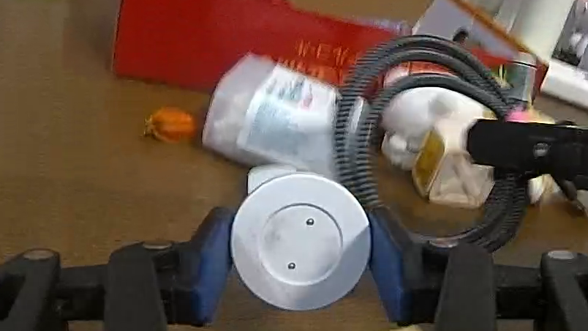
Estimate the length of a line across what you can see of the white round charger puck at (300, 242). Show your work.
Physical size ≈ 3.5 cm
Endpoints: (300, 173), (300, 310)
Size in pixels = 310 - 173 = 137 px
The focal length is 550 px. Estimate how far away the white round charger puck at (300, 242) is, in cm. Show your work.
Distance = focal length × physical size / size in pixels = 550 × 3.5 / 137 = 14.1 cm
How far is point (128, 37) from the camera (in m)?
0.342
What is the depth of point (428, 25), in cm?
61.0
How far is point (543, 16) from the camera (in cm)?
63.8
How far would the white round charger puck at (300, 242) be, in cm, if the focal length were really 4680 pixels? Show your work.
Distance = focal length × physical size / size in pixels = 4680 × 3.5 / 137 = 119.6 cm
